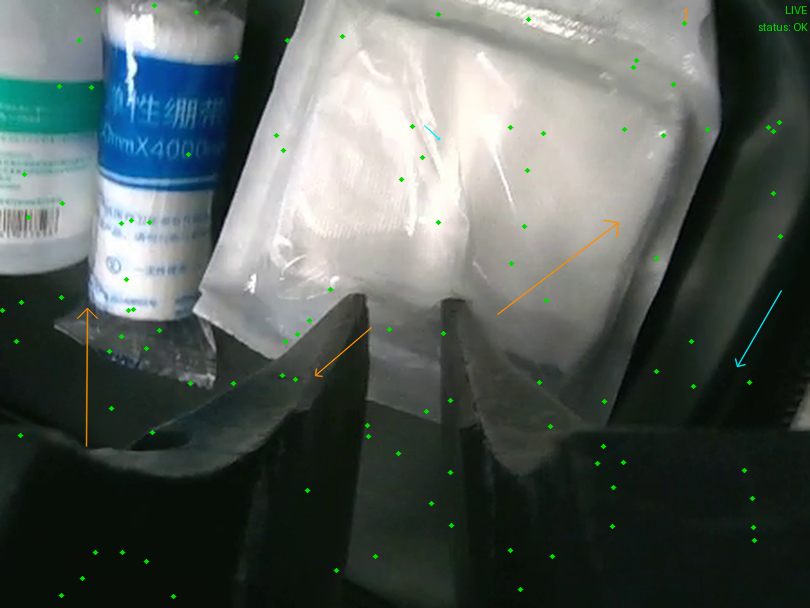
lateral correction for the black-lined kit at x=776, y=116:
Right
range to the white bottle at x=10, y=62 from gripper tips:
10.3 centimetres
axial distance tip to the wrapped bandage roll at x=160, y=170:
3.3 centimetres
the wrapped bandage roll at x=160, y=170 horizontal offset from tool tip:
Left 5.8 centimetres
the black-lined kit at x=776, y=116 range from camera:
14.4 centimetres
